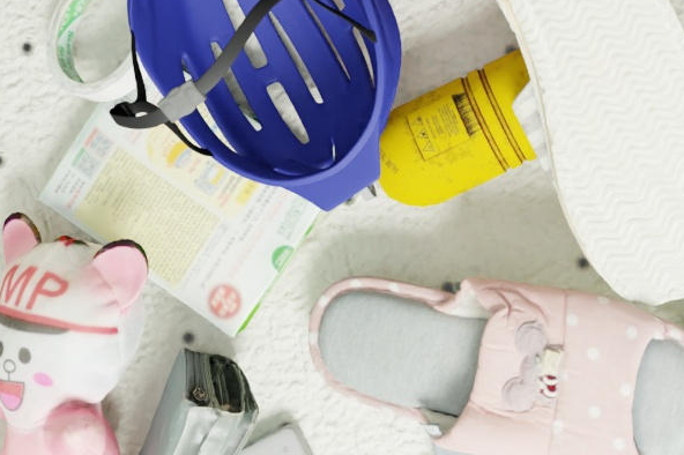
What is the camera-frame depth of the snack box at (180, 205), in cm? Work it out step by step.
Edge pixels: (74, 138), (280, 275)
Physical size across the view ≈ 16.9 cm
Size in pixels = √((280 - 74)² + (275 - 138)²) = 247 px
Focal length ≈ 1060 px
Depth = focal length · physical size / size in pixels = 1060 · 16.9 / 247 = 72.5 cm
